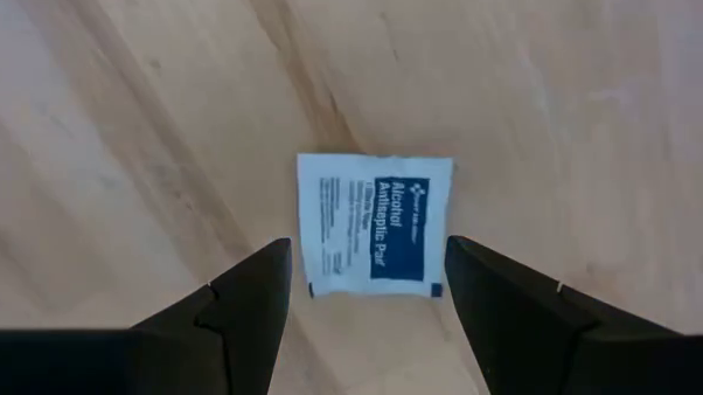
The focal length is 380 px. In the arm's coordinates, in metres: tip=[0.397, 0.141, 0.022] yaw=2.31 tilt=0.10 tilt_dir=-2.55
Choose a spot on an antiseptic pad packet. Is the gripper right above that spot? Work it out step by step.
Antiseptic pad packet: at (371, 198)
Where the gripper would land: (363, 234)
Error right in the picture ≈ 0.002 m
Error up in the picture ≈ 0.011 m
Picture right, in the arm's axes = (cos(yaw), sin(yaw)) = (cos(2.31), sin(2.31)) = (-0.674, 0.739)
Picture up, in the arm's axes = (-sin(yaw), cos(yaw)) = (-0.739, -0.674)
Move = error right × picture right + error up × picture up = 0.002 × (-0.674, 0.739) + 0.011 × (-0.739, -0.674) = (-0.009, -0.006) m
Goal = tip + move = (0.397, 0.141) + (-0.009, -0.006) = (0.388, 0.135) m
Distance to move = √((-0.009)² + (-0.006)²) = 0.011 m
Lined up (within 0.02 m)? 0.011 < 0.02, so yes
